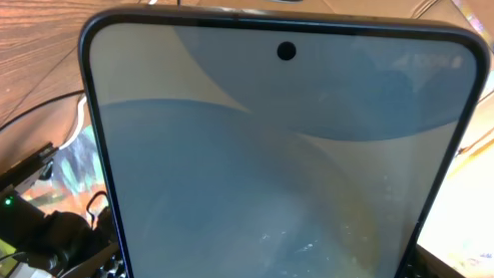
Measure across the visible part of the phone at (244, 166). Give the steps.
Real span ≈ 7.9 cm
Opposite edges: (102, 166), (448, 166)
Span in the image = 448 - 102 = 346 px
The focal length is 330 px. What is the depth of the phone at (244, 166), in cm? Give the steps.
Distance = focal length · real span / span in the image = 330 · 7.9 / 346 = 7.5 cm
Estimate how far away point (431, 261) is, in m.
0.080
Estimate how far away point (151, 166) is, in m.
0.075
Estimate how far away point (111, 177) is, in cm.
7.6
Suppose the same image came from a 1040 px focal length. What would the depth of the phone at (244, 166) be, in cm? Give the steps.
Distance = focal length · real span / span in the image = 1040 · 7.9 / 346 = 23.7 cm
